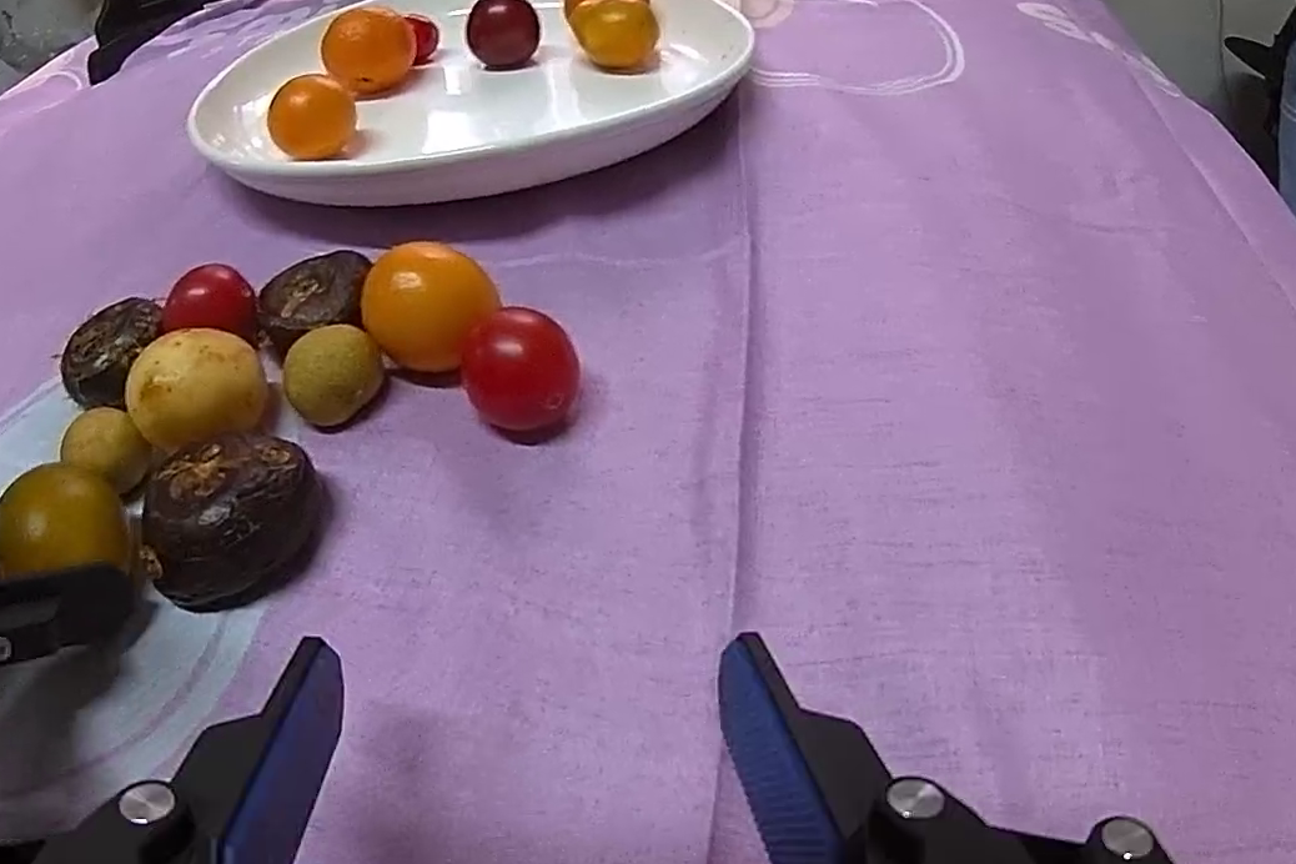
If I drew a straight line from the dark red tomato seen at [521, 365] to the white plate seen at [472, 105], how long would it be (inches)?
7.8 inches
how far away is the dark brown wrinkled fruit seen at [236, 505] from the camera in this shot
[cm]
15.9 centimetres
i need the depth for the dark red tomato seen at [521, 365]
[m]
0.180 metres
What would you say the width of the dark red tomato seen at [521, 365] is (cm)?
2.9 centimetres
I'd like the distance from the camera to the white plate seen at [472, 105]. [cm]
32.1 centimetres
